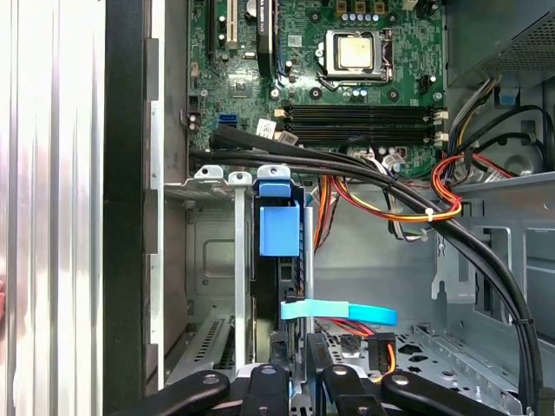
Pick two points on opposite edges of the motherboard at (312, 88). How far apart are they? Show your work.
Actual size ≈ 24.3 cm
Edge pixels: (188, 88), (442, 88)
Size in pixels = 442 − 188 = 254 px
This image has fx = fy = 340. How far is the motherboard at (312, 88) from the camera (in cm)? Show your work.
Distance from the camera = focal length × actual size ÷ size in pixels = 340 × 24.3 ÷ 254 = 32.5 cm
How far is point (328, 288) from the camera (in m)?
0.336
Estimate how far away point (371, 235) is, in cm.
34.1
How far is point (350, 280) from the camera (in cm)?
33.8
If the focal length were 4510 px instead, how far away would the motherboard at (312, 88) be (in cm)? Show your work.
Distance from the camera = focal length × actual size ÷ size in pixels = 4510 × 24.3 ÷ 254 = 431.5 cm
